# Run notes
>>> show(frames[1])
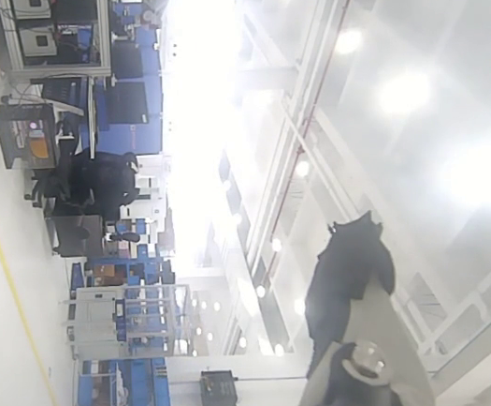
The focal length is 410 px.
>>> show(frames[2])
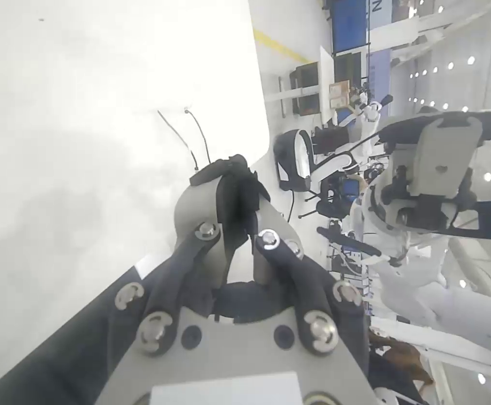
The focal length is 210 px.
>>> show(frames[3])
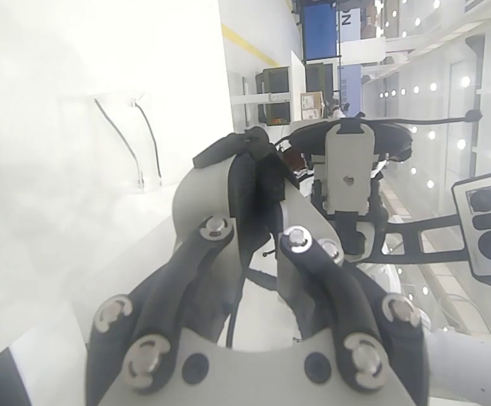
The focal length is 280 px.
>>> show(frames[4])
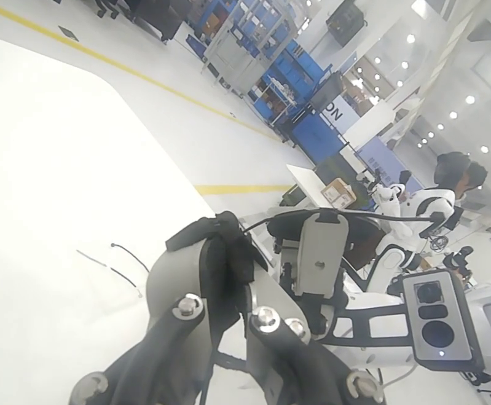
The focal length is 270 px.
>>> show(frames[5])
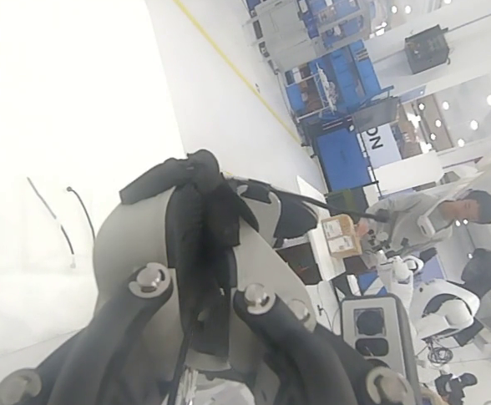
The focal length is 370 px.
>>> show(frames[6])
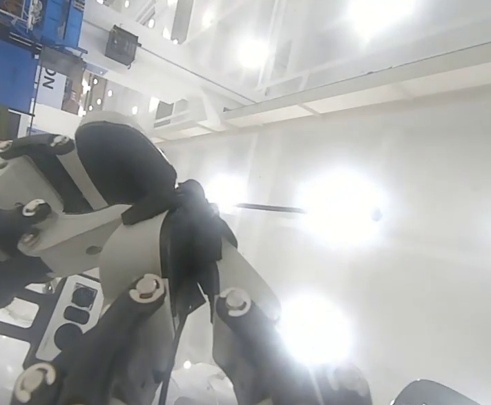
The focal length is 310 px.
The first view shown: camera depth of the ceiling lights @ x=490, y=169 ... 4.39 meters
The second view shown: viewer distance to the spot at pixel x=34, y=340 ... 0.17 meters
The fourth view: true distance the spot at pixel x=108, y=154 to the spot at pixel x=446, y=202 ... 2.04 meters
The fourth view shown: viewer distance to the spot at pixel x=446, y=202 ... 1.85 meters
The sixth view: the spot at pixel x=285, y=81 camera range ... 5.00 meters
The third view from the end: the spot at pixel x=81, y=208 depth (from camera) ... 0.38 meters
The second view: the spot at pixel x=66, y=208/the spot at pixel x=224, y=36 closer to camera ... the spot at pixel x=66, y=208
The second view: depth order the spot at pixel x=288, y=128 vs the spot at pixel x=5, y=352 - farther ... the spot at pixel x=288, y=128
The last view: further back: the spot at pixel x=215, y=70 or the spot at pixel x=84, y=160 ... the spot at pixel x=215, y=70
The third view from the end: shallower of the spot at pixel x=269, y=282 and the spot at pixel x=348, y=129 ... the spot at pixel x=269, y=282
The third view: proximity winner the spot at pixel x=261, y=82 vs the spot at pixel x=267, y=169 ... the spot at pixel x=267, y=169
